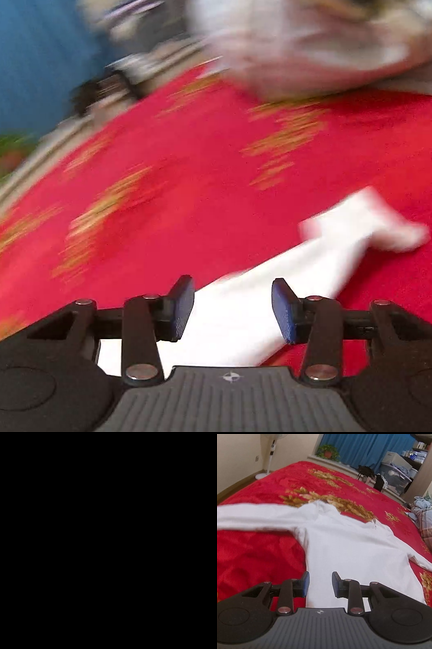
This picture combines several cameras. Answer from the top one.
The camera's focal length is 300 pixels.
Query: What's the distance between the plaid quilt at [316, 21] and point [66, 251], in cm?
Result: around 62.1 centimeters
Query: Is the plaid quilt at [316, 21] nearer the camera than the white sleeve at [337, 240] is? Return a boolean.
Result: false
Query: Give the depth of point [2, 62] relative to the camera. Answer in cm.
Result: around 176.8 centimeters
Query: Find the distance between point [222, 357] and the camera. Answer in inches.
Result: around 9.6 inches
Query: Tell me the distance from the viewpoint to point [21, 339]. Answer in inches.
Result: around 2.5 inches
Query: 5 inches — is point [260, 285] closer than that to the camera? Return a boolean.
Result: false
